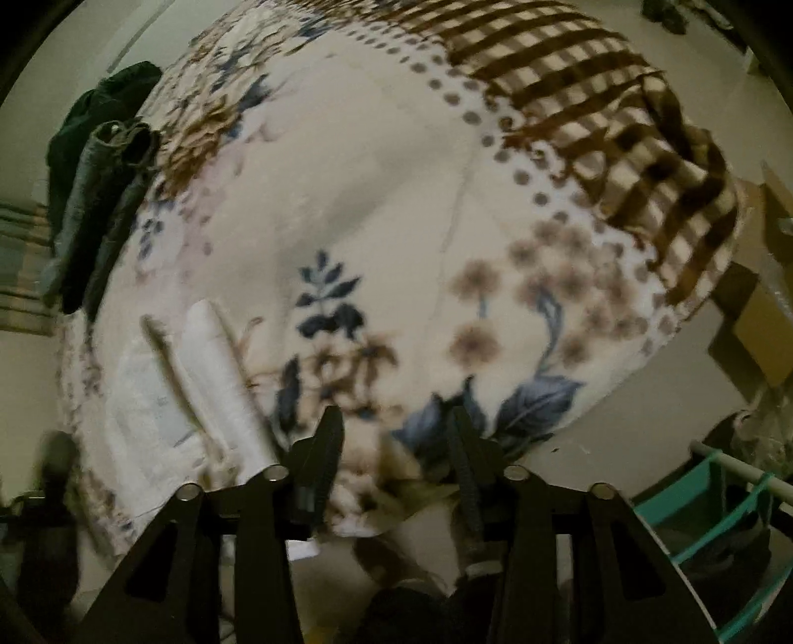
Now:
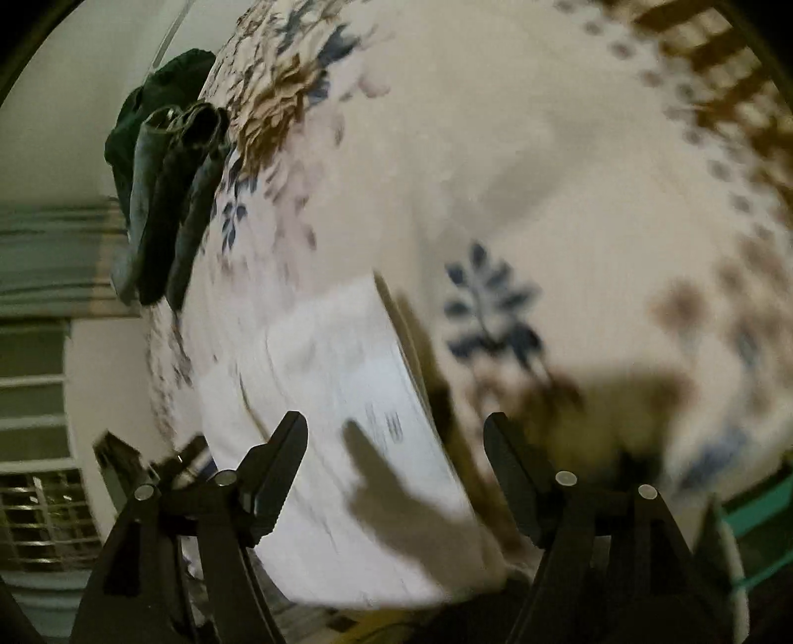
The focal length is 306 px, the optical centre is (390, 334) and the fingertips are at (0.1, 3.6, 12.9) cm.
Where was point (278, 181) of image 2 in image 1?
[190, 203]
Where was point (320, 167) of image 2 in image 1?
[222, 193]
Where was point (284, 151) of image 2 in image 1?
[198, 178]
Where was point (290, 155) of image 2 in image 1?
[202, 182]
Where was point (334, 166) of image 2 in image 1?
[231, 193]
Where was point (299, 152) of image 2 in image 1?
[209, 180]
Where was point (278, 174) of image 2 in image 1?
[191, 197]
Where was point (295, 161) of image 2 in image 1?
[205, 187]
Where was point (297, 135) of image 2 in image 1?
[210, 167]
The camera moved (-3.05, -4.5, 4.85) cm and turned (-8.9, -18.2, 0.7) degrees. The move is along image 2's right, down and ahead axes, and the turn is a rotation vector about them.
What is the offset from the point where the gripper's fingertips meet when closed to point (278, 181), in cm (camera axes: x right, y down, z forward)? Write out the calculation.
Match in image 1: (190, 203)
Lens distortion: too large to triangulate
Estimated depth ≈ 24.4 cm
Right of the camera ≈ -10.4 cm
Down from the camera ≈ -14.2 cm
Offset = (right, down, depth) − fingertips = (-10.4, -14.2, 24.4) − (0.1, 3.6, 12.9) = (-10.5, -17.8, 11.5) cm
Between the fingers? no
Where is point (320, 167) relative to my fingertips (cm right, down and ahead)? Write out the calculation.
Match in image 1: (222, 193)
Lens distortion: too large to triangulate
Estimated depth ≈ 20.6 cm
Right of the camera ≈ -5.4 cm
Down from the camera ≈ -12.9 cm
Offset = (right, down, depth) − fingertips = (-5.4, -12.9, 20.6) − (0.1, 3.6, 12.9) = (-5.5, -16.5, 7.7) cm
Between the fingers? no
